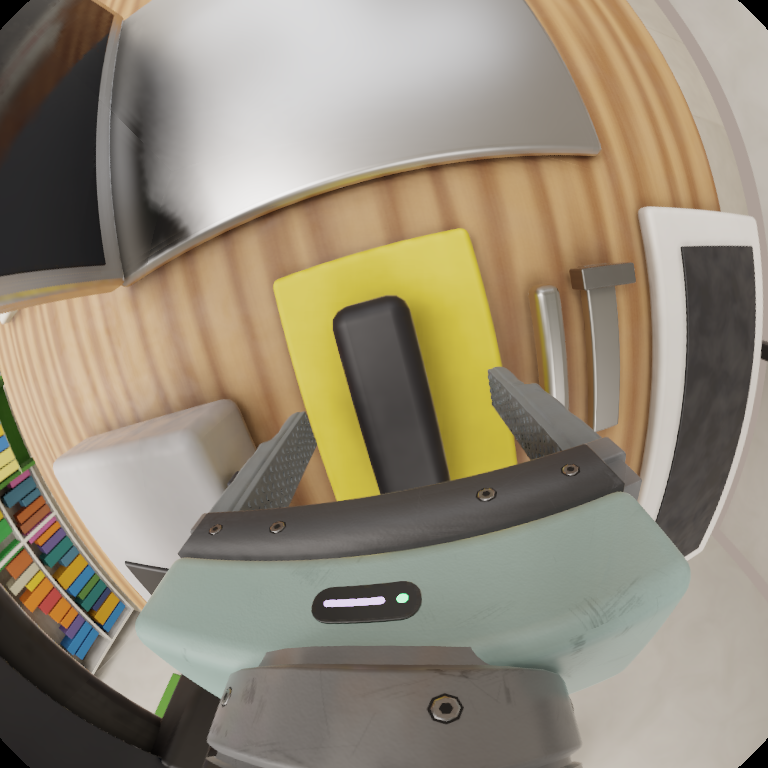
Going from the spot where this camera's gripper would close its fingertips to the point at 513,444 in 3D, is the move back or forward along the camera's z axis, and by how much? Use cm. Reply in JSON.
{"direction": "forward", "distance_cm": 5.3}

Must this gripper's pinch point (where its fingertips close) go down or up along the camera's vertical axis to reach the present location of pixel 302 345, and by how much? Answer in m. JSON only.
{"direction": "up", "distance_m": 0.045}

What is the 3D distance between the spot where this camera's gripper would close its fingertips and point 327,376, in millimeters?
77

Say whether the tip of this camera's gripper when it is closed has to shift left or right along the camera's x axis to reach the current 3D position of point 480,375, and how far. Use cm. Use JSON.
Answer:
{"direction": "right", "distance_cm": 6.4}

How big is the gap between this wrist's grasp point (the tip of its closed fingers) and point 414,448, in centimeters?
2.7

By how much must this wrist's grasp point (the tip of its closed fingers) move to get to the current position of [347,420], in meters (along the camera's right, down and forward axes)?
(-0.037, 0.014, 0.058)

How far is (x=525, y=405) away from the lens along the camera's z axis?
12.1cm

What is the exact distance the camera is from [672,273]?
0.646 ft

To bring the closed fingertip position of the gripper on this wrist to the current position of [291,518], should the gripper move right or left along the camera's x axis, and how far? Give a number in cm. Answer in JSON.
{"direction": "left", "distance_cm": 3.2}

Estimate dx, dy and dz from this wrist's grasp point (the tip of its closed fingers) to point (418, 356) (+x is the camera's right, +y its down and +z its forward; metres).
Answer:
(0.012, -0.031, 0.001)

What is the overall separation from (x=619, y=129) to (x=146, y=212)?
0.464m

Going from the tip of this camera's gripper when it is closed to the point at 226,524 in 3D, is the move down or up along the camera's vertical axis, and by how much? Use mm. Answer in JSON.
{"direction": "down", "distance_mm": 24}

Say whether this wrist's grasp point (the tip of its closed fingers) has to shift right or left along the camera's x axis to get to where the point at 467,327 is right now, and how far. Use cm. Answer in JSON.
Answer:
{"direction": "right", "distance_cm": 5.3}

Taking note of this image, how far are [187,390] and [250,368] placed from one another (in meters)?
0.082

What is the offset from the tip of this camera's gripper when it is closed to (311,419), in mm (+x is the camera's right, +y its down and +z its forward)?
(-67, 14, 62)

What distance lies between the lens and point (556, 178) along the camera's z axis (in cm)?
20.2

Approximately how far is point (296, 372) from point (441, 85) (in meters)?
0.266

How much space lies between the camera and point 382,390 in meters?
0.186

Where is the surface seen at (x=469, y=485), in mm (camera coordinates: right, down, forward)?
(20, 23, 68)

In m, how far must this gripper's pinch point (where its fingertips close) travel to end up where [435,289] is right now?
0.096
